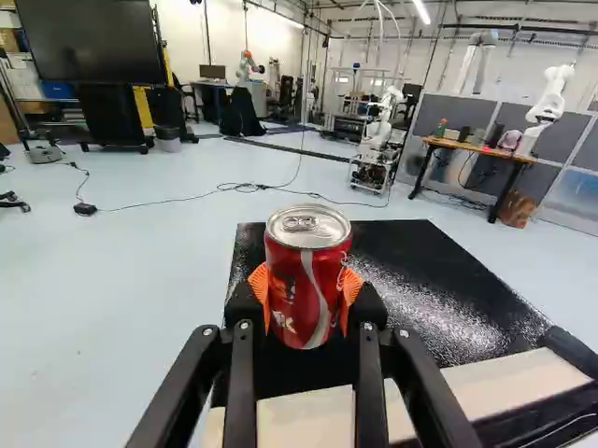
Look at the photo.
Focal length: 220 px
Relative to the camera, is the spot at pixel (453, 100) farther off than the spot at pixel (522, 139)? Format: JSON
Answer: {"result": true}
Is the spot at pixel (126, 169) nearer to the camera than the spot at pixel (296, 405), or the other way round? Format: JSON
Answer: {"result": "spot at pixel (296, 405)"}
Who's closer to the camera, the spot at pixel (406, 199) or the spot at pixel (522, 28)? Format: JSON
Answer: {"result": "spot at pixel (406, 199)"}
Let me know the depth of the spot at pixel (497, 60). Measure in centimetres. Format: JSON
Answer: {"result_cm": 586}
